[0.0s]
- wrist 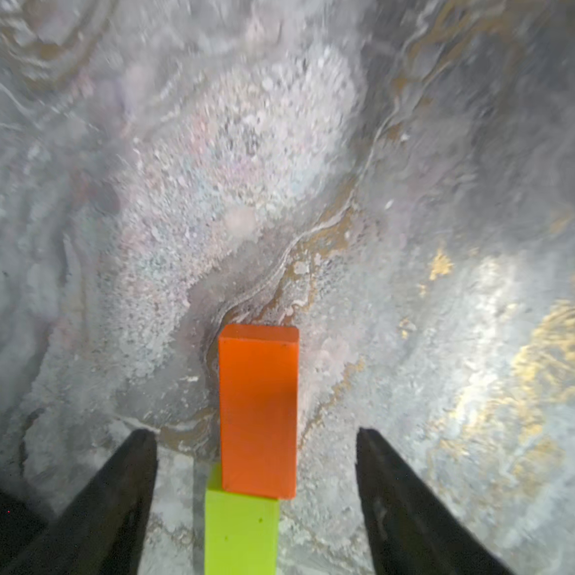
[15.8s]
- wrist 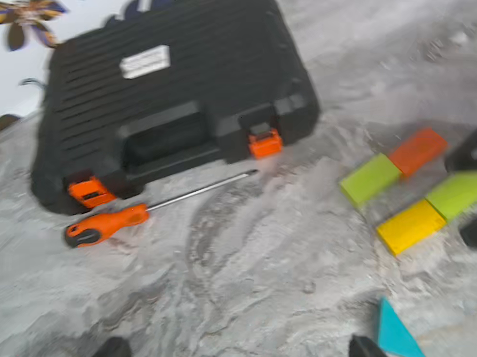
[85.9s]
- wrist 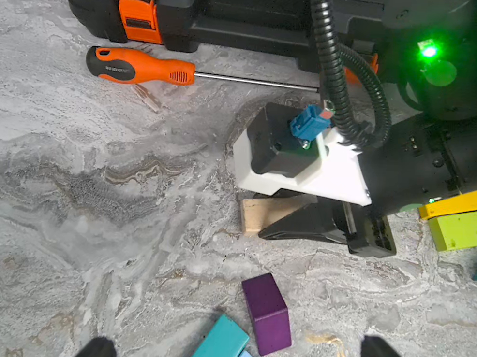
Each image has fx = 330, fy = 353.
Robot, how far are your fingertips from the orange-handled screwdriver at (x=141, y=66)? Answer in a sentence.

From the end effector fingertips to the orange-handled screwdriver at (x=141, y=66) it is 29.7 centimeters.

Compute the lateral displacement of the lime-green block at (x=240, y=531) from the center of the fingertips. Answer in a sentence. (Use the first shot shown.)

The lateral move that lines the hand up with the lime-green block at (x=240, y=531) is 0.7 centimeters to the left.

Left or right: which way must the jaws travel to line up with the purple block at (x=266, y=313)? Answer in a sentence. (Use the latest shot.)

Measured against the claw, the purple block at (x=266, y=313) lies right.

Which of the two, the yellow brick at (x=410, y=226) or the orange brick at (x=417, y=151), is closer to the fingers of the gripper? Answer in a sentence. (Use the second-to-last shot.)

Among the yellow brick at (x=410, y=226) and the orange brick at (x=417, y=151), the end effector's fingertips are closer to the yellow brick.

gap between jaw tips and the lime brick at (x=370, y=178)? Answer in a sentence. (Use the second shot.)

Measured at the fingertips, my distance to the lime brick at (x=370, y=178) is 31.4 centimeters.

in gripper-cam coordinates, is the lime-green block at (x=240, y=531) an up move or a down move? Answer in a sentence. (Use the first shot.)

Aiming the end effector at the lime-green block at (x=240, y=531) requires, in the camera image, a move down.

